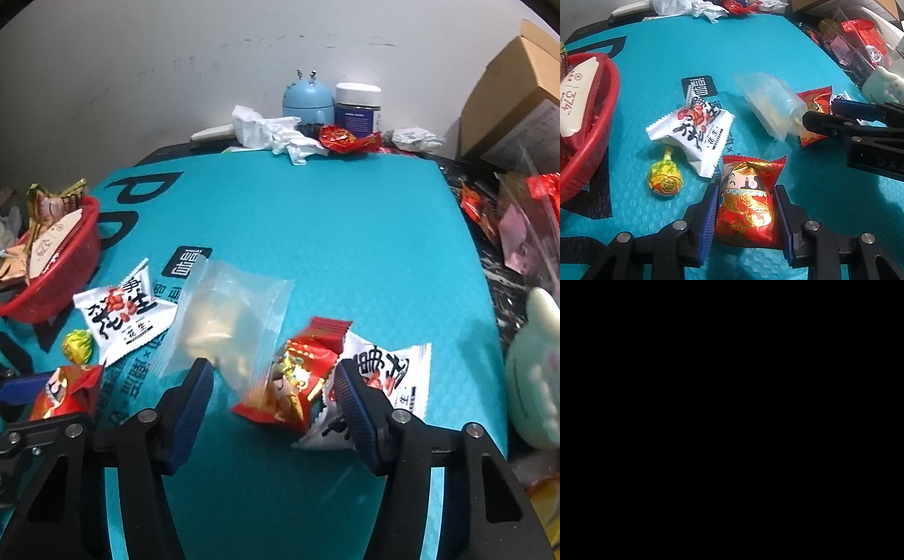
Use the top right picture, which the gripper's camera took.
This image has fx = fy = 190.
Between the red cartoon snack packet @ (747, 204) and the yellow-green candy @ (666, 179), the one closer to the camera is the red cartoon snack packet.
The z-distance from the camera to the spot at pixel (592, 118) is 113 mm.
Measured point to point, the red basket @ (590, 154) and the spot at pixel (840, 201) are 214 mm apart.
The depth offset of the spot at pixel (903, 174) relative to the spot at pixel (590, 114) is -36 mm.
